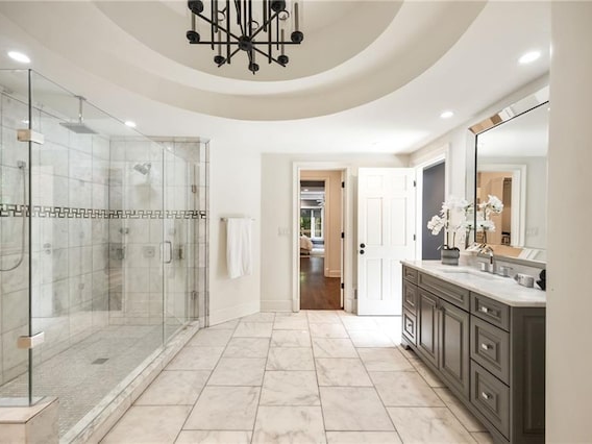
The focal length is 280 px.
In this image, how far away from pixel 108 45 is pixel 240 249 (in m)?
2.40

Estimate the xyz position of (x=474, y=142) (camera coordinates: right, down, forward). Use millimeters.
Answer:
(1647, -737, 2592)

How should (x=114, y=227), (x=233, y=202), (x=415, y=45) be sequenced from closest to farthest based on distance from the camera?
(x=415, y=45) → (x=114, y=227) → (x=233, y=202)

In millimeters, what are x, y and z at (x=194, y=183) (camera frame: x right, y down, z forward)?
(-1266, -474, 3450)

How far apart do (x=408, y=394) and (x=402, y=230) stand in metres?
2.19

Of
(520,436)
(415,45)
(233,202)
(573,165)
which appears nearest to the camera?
(573,165)

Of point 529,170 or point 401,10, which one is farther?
point 529,170

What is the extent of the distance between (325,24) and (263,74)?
0.58 meters

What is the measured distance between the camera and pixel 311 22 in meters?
1.97

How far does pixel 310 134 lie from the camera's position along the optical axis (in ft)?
10.3

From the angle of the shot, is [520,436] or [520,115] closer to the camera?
[520,436]

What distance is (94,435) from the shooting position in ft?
5.09

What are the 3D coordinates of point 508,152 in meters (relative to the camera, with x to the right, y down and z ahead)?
(1.66, -0.55, 2.21)

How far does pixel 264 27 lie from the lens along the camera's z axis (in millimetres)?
1261

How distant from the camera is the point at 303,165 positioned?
13.0ft

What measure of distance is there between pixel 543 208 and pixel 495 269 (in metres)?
0.61

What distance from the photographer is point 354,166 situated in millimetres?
4008

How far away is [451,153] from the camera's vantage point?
298 centimetres

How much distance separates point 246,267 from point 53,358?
2016mm

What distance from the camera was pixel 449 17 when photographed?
1.61m

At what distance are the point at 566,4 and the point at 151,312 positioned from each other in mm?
3772

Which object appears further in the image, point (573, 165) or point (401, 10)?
point (401, 10)

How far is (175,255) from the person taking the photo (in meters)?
3.34
